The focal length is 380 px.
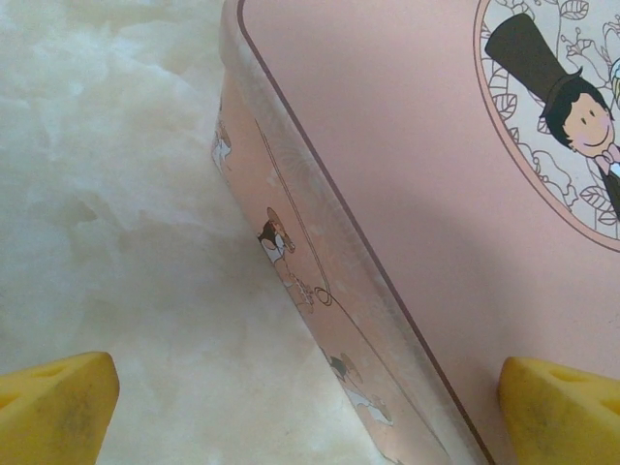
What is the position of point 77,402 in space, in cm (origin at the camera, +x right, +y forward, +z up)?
(-4.8, 8.1, -3.6)

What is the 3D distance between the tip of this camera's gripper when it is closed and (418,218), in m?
0.049

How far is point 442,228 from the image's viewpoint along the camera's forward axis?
101mm

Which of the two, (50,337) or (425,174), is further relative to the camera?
(50,337)

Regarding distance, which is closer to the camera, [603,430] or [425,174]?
[603,430]

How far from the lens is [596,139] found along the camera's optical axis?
12.9cm

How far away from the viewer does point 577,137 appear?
0.127 metres

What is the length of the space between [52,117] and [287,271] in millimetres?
118

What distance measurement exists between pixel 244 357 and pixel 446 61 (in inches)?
5.22

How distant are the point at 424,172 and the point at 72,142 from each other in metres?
0.143

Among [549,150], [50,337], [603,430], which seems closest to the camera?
[603,430]

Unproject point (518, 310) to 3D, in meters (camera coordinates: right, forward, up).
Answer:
(0.058, 0.103, -0.020)

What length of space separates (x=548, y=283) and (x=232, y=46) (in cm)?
10.8

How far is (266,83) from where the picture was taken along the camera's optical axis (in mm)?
95

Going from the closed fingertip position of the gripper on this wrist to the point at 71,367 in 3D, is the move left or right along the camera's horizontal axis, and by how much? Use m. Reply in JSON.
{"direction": "left", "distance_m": 0.051}

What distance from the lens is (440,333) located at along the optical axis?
0.093 m

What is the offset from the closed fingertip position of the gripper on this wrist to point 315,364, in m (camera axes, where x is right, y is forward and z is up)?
(0.004, 0.074, -0.023)

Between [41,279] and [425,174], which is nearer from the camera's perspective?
[425,174]

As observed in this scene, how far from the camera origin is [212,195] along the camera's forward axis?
0.563 ft

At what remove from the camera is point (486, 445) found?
9.1 cm

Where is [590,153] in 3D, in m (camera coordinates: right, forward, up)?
(0.096, 0.126, 0.028)

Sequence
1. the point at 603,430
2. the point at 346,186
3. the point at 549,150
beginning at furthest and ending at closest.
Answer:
the point at 549,150 → the point at 346,186 → the point at 603,430

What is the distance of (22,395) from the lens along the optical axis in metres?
0.070

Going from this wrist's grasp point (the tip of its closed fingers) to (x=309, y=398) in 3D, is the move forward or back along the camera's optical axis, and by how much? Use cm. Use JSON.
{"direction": "forward", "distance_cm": 7.0}

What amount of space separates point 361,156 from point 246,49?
0.129 ft

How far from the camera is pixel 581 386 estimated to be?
7.5cm

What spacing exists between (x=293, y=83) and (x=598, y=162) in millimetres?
107
